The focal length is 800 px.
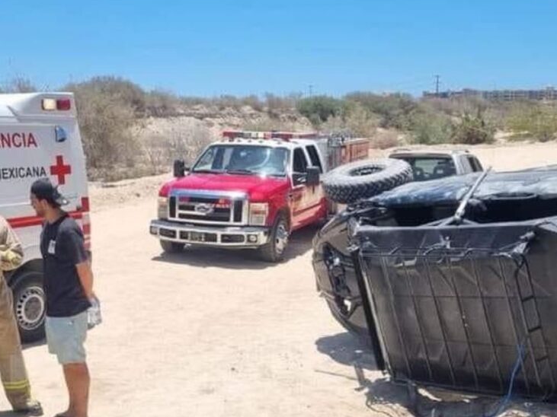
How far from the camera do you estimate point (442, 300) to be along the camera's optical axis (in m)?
5.71

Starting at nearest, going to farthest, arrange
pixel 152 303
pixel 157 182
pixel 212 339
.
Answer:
1. pixel 212 339
2. pixel 152 303
3. pixel 157 182

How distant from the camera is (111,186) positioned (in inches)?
918

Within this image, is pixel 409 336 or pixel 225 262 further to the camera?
pixel 225 262

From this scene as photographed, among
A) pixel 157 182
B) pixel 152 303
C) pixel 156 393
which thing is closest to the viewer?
pixel 156 393

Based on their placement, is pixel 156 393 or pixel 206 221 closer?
pixel 156 393

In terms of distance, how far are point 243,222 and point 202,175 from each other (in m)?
1.53

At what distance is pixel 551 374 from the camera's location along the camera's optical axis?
533 centimetres

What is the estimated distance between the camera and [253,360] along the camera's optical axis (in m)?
7.59

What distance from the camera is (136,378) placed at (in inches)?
280

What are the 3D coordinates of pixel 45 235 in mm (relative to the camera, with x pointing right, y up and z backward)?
(-1636, -190, -5691)

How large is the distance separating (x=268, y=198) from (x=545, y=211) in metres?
6.93

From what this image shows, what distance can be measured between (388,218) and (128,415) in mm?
2713

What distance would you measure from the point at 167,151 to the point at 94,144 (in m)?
4.06

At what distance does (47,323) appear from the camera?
567cm

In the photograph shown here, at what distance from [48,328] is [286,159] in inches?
335

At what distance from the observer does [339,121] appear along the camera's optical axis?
5010 cm

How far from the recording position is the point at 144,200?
2126 cm

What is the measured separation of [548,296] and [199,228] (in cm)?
817

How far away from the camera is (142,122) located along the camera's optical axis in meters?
42.7

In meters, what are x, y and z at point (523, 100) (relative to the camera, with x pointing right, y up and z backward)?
(21.89, 9.66, -71.33)

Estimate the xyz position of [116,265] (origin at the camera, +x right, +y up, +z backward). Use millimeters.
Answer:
(-2538, -893, -12704)

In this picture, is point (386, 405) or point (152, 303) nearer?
point (386, 405)
